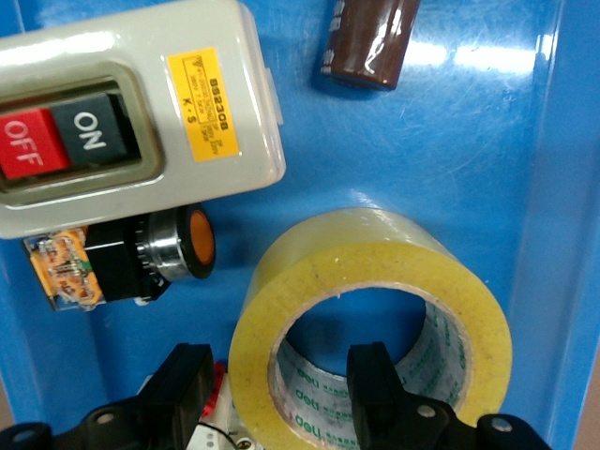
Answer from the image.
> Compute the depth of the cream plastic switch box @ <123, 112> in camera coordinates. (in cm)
Roughly 10.5 cm from the viewpoint.
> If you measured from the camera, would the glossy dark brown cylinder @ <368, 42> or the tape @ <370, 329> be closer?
The nearer one is the glossy dark brown cylinder.
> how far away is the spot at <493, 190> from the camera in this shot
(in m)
That's 0.166 m.
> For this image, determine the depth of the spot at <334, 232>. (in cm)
13.8 cm or so.
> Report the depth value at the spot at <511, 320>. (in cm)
Somewhere near 18.5 cm.
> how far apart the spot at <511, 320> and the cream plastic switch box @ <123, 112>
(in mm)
Approximately 195 mm.
